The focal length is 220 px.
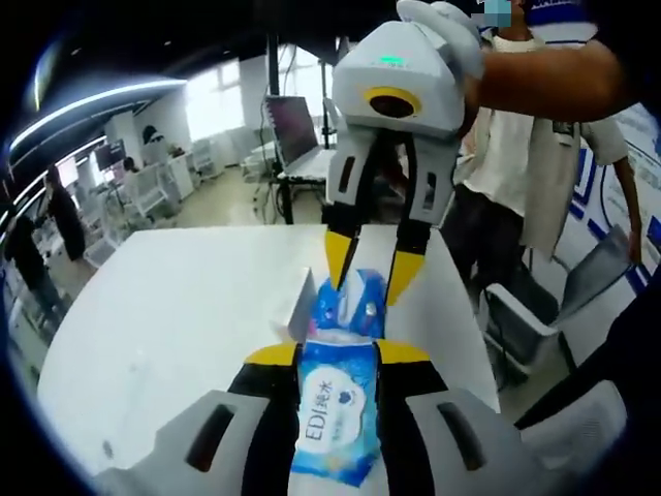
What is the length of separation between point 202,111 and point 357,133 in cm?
537.6

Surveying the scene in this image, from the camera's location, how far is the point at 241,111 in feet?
11.87

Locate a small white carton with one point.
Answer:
(295, 310)

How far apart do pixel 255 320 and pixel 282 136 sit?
1.640 feet

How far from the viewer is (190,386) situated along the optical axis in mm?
220

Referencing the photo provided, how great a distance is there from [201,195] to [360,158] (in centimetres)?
382.8

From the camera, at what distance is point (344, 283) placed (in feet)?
1.04

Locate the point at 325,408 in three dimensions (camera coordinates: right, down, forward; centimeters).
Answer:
(-1.4, 17.6, 18.8)

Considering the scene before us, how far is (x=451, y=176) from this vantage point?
12.6 cm

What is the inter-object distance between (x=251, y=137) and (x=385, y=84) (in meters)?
4.72

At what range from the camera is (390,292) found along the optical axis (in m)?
0.15

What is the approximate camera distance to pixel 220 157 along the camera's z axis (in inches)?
152.72

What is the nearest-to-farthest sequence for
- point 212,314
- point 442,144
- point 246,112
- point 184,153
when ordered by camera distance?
point 442,144 → point 212,314 → point 184,153 → point 246,112

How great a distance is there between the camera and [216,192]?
3.10 metres

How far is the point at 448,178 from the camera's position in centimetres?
12.7

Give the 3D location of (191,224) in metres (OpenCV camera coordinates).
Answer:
(-1.841, -0.267, 2.268)

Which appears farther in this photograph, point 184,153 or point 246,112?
point 246,112

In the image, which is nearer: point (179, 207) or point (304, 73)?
point (179, 207)
